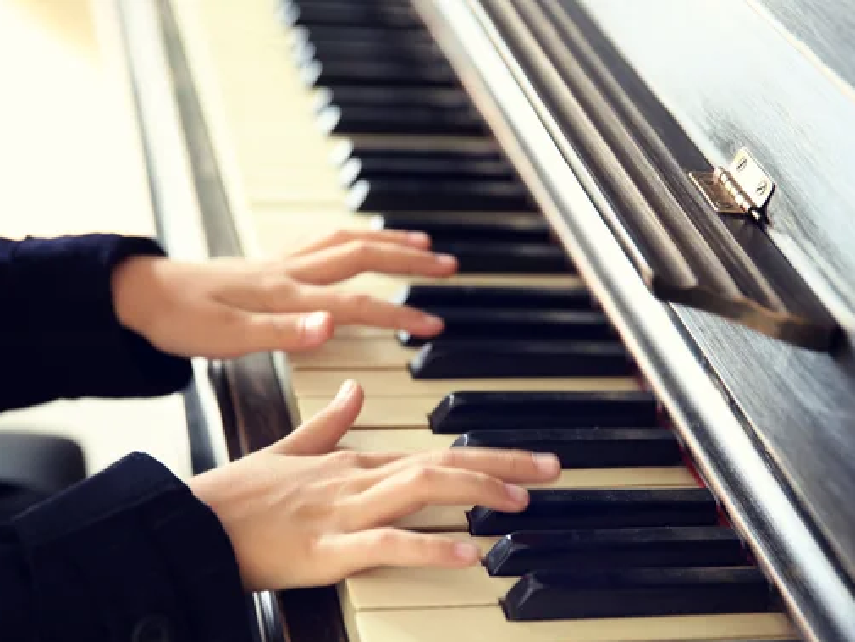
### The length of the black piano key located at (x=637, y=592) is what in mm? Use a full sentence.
End to end, the black piano key located at (x=637, y=592) spans about 90 mm.

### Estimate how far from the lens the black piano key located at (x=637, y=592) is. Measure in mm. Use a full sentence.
The z-distance from the camera to the black piano key located at (x=637, y=592) is 579 mm.

